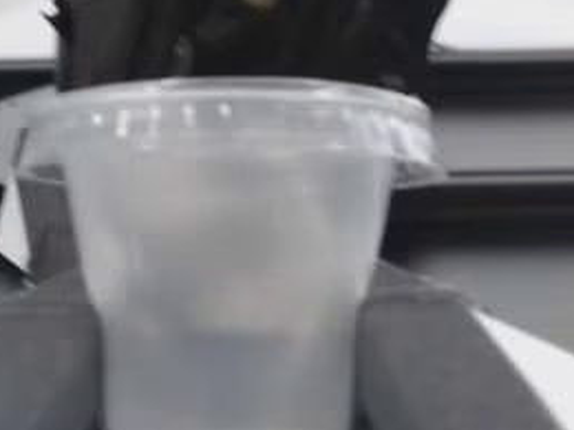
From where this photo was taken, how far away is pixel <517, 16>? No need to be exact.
0.87 meters
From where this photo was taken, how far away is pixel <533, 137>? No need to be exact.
0.68 meters
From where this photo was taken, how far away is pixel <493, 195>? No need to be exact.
0.59 meters
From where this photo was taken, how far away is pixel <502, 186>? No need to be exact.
0.59 meters
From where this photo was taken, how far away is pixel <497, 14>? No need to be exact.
0.87 meters
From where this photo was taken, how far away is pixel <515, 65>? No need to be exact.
0.75 meters
